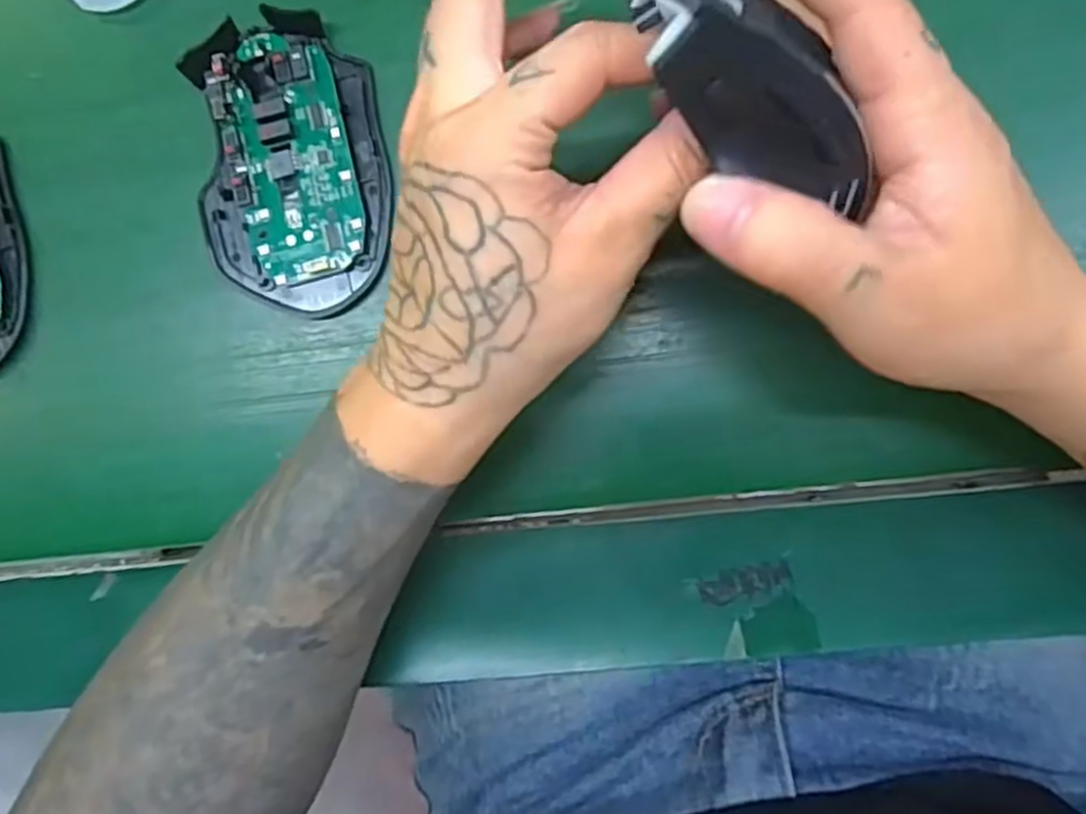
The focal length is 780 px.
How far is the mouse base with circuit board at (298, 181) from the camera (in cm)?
30.0
